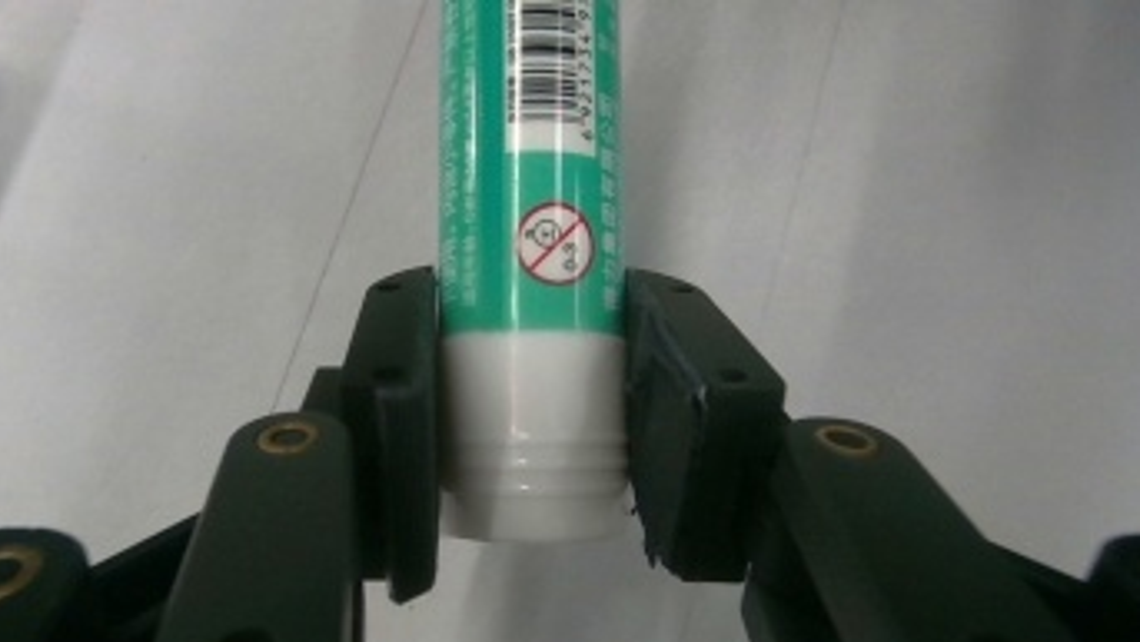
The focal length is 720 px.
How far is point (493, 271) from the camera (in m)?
0.08
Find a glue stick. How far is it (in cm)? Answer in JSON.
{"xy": [530, 201], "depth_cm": 8.1}
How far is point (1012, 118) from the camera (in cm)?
14.8
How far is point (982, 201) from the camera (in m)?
0.14
